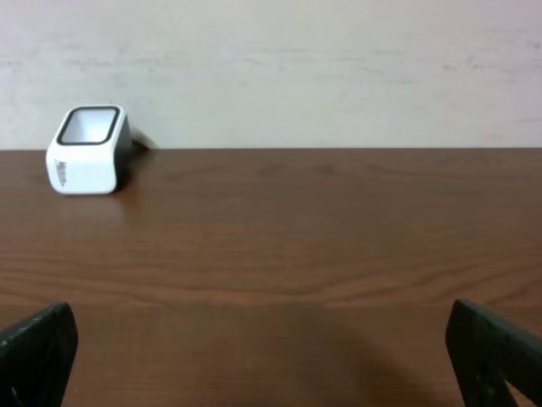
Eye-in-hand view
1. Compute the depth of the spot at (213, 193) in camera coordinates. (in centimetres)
49.0 centimetres.
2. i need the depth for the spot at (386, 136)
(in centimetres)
61.6 centimetres.
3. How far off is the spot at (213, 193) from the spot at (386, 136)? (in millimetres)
313 millimetres.
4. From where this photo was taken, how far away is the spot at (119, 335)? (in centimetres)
28.9 centimetres.
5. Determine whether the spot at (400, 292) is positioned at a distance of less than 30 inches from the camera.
Yes.
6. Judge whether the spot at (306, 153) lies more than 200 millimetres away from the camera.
Yes.
